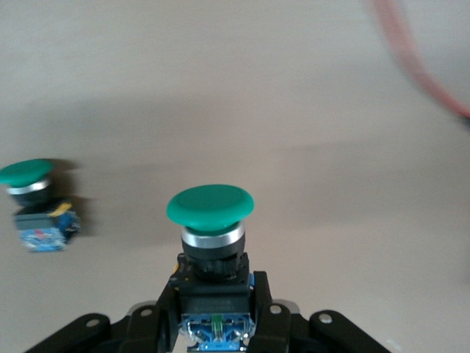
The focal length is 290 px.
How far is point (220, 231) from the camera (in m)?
0.12
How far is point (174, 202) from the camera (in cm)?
13.3
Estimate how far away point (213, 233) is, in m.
0.12
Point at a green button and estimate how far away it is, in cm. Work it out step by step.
Position in the image: (206, 207)
Opposite edges: (167, 208), (253, 208)
Size in pixels = 253 - 167 = 86 px
Physical size ≈ 3.9 cm
Distance = focal length * physical size / size in pixels = 290 * 3.9 / 86 = 13.2 cm
